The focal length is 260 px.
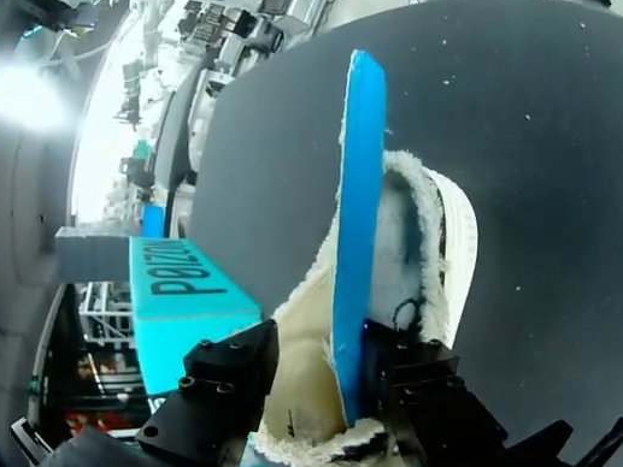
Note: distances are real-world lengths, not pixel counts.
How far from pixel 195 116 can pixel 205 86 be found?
0.16m

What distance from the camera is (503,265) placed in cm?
11.5

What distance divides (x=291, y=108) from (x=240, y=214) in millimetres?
166

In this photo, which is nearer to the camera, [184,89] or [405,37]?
[405,37]

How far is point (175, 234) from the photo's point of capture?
3.938ft

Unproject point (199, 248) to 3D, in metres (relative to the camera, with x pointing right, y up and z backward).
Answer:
(-0.241, -0.032, -0.511)

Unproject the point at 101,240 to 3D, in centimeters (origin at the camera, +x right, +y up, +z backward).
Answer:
(-136.0, -4.1, -123.3)

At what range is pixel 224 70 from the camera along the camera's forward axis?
2.58 metres

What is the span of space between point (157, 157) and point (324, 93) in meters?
2.00

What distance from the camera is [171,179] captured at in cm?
105.6

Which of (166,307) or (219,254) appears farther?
(219,254)

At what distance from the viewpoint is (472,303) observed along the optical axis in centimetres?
12.7

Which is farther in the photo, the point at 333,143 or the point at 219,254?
the point at 219,254

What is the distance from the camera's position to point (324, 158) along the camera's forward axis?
0.765 feet

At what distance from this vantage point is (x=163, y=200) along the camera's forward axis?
1.19 metres

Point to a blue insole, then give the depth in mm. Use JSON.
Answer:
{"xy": [358, 238], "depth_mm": 87}

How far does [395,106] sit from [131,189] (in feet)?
18.50

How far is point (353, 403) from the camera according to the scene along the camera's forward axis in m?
0.09
